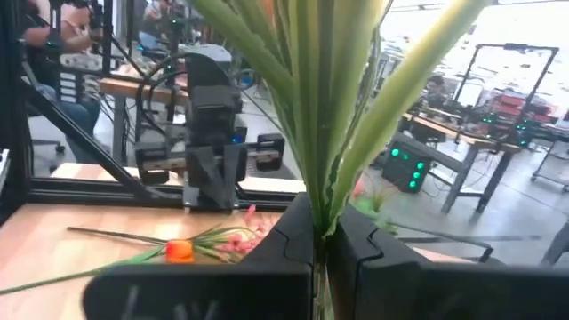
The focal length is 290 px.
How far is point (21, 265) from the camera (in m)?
0.41
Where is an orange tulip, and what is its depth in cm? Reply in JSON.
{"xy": [179, 247], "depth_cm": 47.7}
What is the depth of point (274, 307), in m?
0.04
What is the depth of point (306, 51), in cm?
7.2
